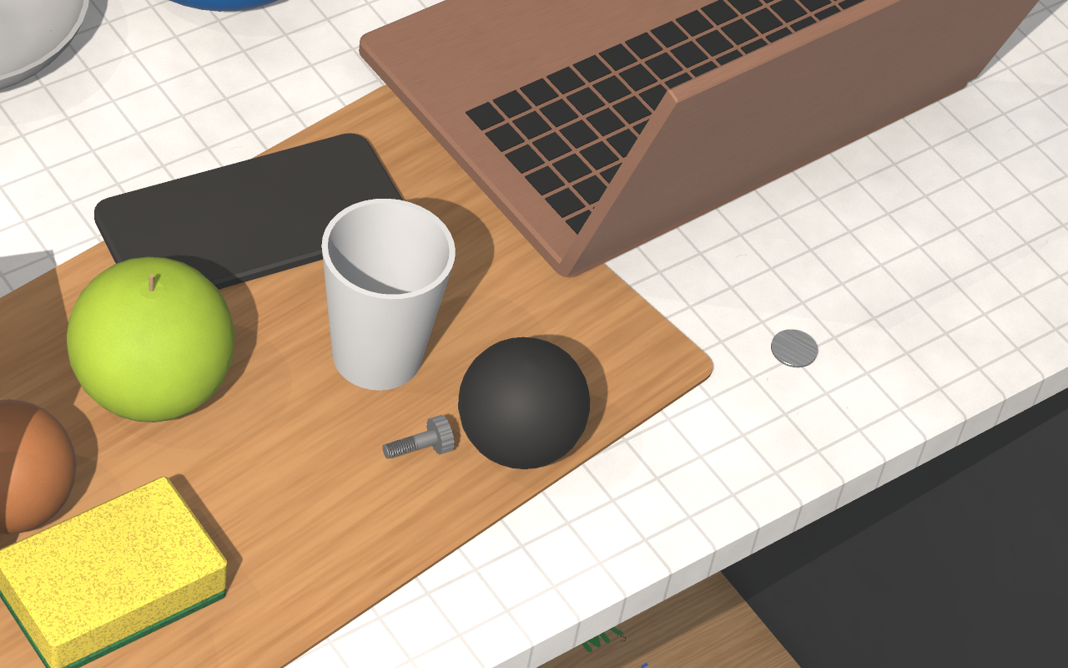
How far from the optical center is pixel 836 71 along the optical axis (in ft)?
4.60

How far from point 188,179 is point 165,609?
28.5 centimetres

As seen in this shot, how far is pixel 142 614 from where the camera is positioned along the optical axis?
1268 mm

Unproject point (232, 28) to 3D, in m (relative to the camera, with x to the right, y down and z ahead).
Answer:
(-0.175, -0.176, 1.557)

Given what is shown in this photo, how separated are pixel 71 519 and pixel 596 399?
0.943 ft

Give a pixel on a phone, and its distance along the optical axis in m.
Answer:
(246, 210), 1.454 m

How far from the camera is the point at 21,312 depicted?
1.40 metres

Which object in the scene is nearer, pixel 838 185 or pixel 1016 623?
pixel 838 185

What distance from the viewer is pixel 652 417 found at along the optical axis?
140.9cm

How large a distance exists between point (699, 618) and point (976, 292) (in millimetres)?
967

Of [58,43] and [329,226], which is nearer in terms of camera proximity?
[329,226]

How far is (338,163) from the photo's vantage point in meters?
1.48

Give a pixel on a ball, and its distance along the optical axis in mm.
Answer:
(524, 402), 1326 mm

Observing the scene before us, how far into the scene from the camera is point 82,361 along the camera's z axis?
132.5 centimetres

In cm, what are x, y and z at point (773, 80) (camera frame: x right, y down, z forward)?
(12.0, -12.7, 135.1)

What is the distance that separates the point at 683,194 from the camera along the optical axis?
144.2 cm

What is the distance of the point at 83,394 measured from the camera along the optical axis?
54.04 inches

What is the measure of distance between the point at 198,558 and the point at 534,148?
1.133 ft

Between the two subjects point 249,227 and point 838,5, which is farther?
point 838,5
